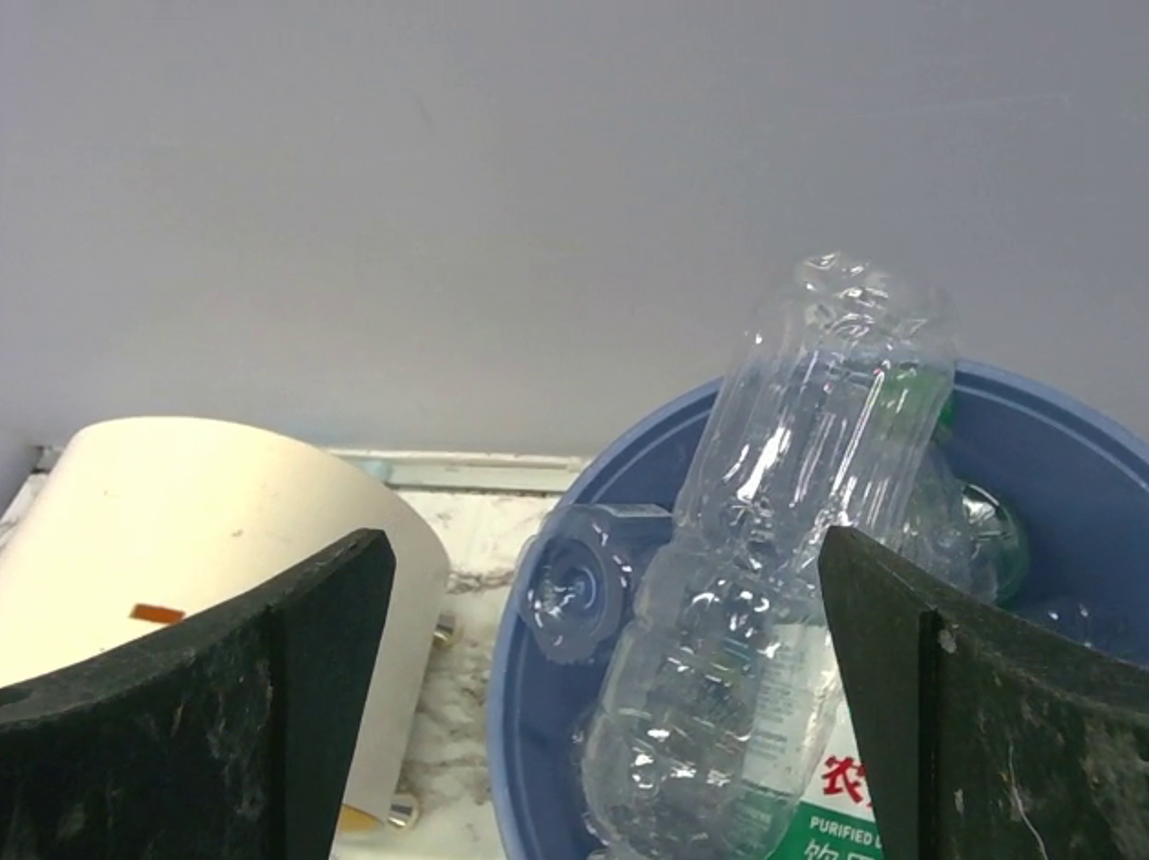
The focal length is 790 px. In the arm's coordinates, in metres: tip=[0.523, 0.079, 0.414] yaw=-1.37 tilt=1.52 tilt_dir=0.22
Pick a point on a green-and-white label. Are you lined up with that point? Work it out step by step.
Green-and-white label: pixel (839, 807)
Spot straight below the gripper: (706, 729)
Error right in the picture: about 0.036 m
Error up in the picture: about -0.024 m
Picture right, in the arm's axes = (cos(yaw), sin(yaw)) = (cos(-1.37), sin(-1.37)) = (0.199, -0.980)
Picture up, in the arm's axes = (-sin(yaw), cos(yaw)) = (0.980, 0.199)
Move = error right * picture right + error up * picture up = 0.036 * (0.199, -0.980) + (-0.024) * (0.980, 0.199) = (-0.016, -0.040) m
Goal = tip + move = (0.523, 0.079) + (-0.016, -0.040) = (0.507, 0.039) m
Distance to move = sqrt((-0.016)^2 + (-0.040)^2) = 0.043 m
Lined up (within 0.02 m)? 0.043 >= 0.02, so no
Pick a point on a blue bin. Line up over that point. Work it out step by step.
Blue bin: pixel (1140, 552)
Spot straight below the gripper: (706, 729)
Error right in the picture: about 0.146 m
Error up in the picture: about 0.052 m
Picture right, in the arm's axes = (cos(yaw), sin(yaw)) = (cos(-1.37), sin(-1.37)) = (0.199, -0.980)
Picture up, in the arm's axes = (-sin(yaw), cos(yaw)) = (0.980, 0.199)
Move = error right * picture right + error up * picture up = 0.146 * (0.199, -0.980) + 0.052 * (0.980, 0.199) = (0.080, -0.133) m
Goal = tip + move = (0.523, 0.079) + (0.080, -0.133) = (0.603, -0.054) m
Distance to move = sqrt(0.080^2 + (-0.133)^2) = 0.155 m
Lined up to begin with (within 0.02 m)? 0.155 >= 0.02, so no
